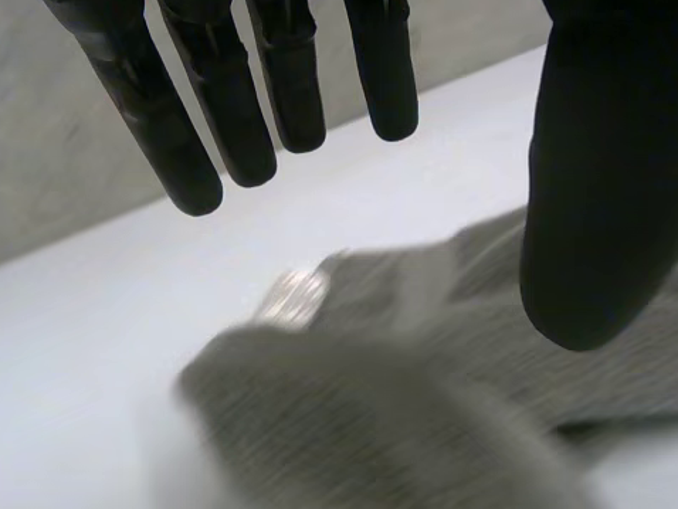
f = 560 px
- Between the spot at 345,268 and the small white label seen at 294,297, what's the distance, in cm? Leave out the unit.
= 3.8
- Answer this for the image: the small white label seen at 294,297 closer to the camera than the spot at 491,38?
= yes
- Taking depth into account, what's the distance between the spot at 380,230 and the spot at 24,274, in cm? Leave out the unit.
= 36.9
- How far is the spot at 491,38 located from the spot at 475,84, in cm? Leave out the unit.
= 10.7
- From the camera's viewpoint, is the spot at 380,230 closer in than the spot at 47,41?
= yes
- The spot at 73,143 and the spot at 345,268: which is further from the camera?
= spot at 73,143
